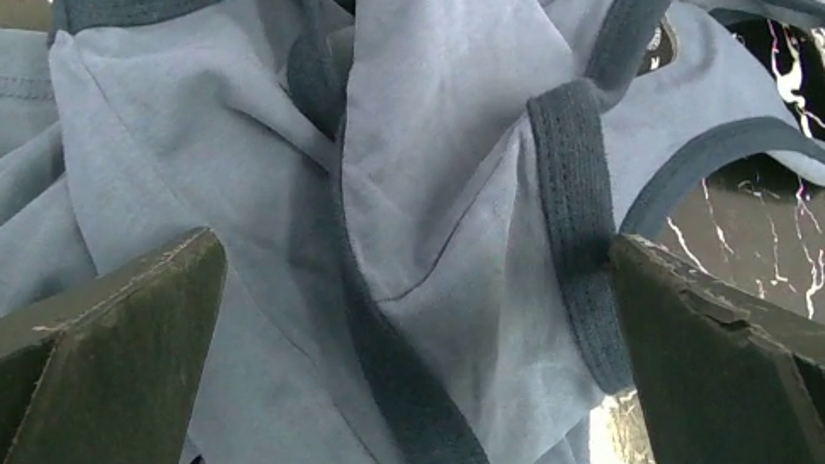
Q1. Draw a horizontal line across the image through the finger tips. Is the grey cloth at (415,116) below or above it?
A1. Above.

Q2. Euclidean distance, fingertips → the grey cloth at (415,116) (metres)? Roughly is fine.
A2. 0.03 m.

